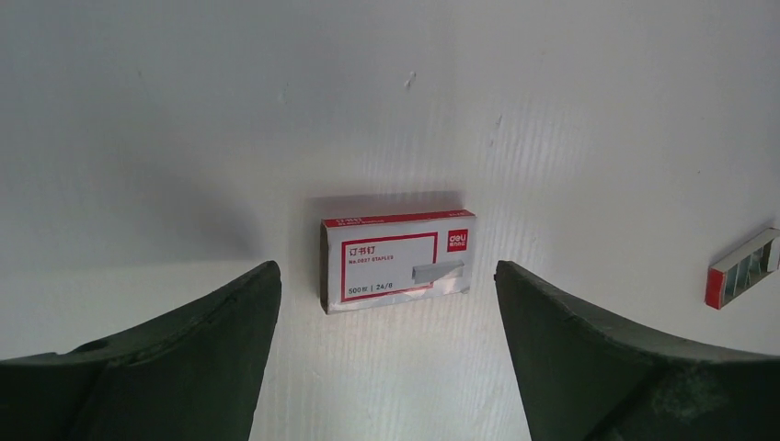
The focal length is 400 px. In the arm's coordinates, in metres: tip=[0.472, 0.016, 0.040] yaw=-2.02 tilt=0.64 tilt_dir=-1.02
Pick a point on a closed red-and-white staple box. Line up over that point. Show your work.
Closed red-and-white staple box: at (398, 259)
Where the gripper would land: (375, 256)
Offset right in the picture ≈ 0.010 m
Offset up in the picture ≈ -0.004 m
Picture right, in the arm's axes = (cos(yaw), sin(yaw)) = (cos(-2.02), sin(-2.02)) = (-0.434, -0.901)
Picture up, in the arm's axes = (-sin(yaw), cos(yaw)) = (0.901, -0.434)
Move = offset right × picture right + offset up × picture up = 0.010 × (-0.434, -0.901) + (-0.004) × (0.901, -0.434) = (-0.008, -0.007) m
Target = tip + move = (0.472, 0.016) + (-0.008, -0.007) = (0.464, 0.009) m
Distance to move = √((-0.008)² + (-0.007)²) = 0.011 m
Lined up before the move (within 0.02 m)? 0.011 < 0.02, so yes
